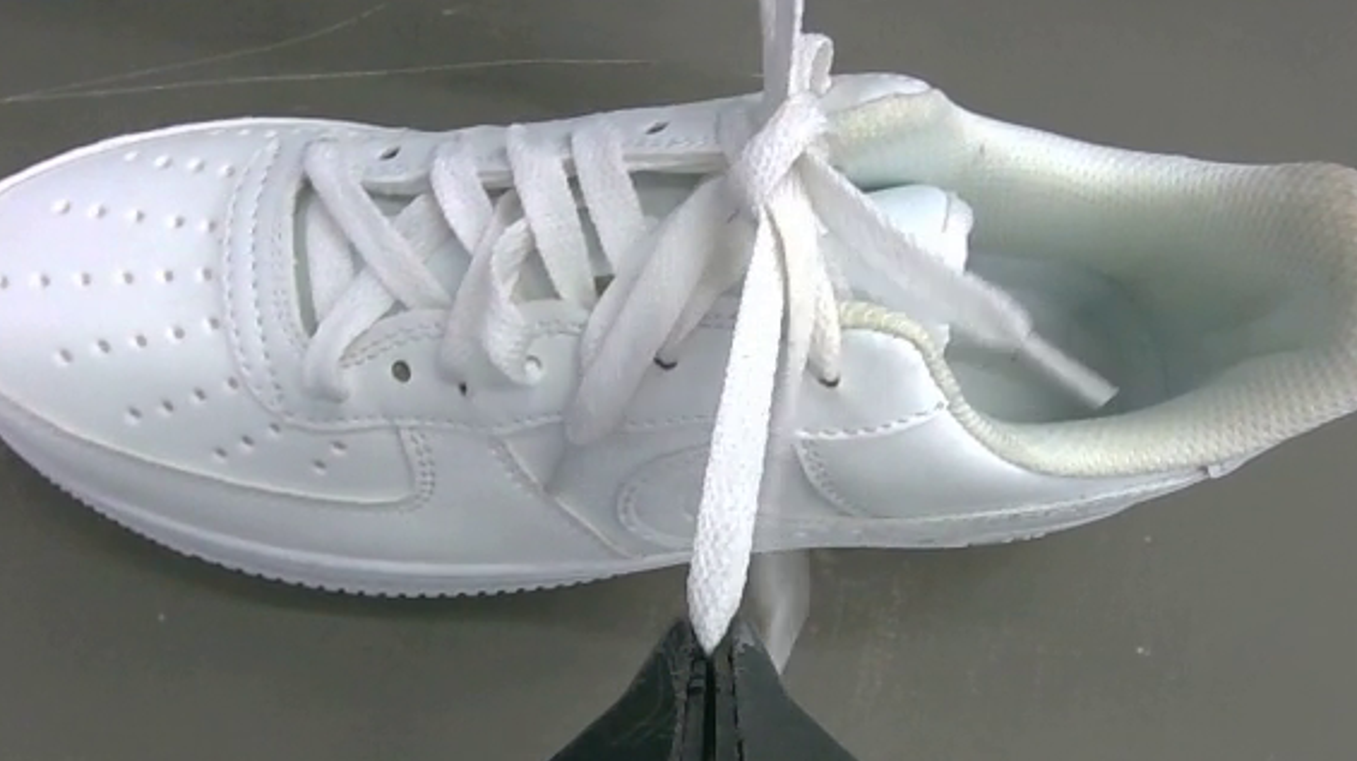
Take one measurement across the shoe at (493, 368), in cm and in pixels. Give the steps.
True size ≈ 23.9 cm
Edge pixels: (76, 495), (1186, 159)
Size in pixels = √((1186 - 76)² + (495 - 159)²) = 1160 px
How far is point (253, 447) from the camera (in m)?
0.183
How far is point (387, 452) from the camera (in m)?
0.182
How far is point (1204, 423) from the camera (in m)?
0.176
